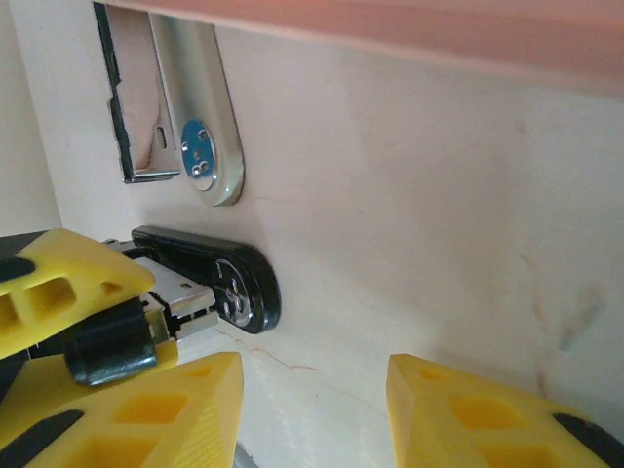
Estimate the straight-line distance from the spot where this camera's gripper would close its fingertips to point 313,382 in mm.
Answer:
51

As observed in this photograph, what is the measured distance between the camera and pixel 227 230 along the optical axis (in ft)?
0.54

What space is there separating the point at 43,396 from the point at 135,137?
92mm

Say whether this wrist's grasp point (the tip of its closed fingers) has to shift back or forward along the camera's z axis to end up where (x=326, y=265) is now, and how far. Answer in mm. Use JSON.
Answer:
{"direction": "forward", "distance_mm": 25}

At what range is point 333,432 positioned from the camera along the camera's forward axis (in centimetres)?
13.7

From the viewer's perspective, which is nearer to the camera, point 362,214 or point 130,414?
point 130,414

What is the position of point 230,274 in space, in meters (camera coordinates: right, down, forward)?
(-0.031, 0.016, 0.149)

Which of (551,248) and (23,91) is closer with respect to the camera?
(551,248)

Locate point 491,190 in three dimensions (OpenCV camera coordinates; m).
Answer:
(0.036, -0.009, 0.075)

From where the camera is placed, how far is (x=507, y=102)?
0.226 feet

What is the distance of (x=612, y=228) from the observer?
61mm

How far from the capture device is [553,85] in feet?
0.21

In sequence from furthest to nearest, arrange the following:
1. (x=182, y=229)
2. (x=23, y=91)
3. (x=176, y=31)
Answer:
(x=23, y=91), (x=182, y=229), (x=176, y=31)

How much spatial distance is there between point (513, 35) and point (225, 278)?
122mm

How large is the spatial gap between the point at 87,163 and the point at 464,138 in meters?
0.37

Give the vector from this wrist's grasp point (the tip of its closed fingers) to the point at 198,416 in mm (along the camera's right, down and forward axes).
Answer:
(-20, -3, -31)

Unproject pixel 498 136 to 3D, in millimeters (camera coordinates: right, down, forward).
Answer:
(35, -18, 72)

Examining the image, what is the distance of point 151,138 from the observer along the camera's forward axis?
13.4cm

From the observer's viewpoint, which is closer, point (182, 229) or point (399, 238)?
point (399, 238)

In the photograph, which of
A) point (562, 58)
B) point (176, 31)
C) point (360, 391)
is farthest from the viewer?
point (176, 31)

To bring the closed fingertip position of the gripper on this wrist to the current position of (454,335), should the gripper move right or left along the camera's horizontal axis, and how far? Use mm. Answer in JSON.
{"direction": "right", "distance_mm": 32}

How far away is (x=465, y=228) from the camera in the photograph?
0.08 m

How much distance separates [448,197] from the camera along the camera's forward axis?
0.08 meters

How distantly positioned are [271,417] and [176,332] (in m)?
0.07

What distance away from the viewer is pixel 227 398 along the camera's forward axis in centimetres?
8.0

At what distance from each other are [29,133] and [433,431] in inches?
29.25
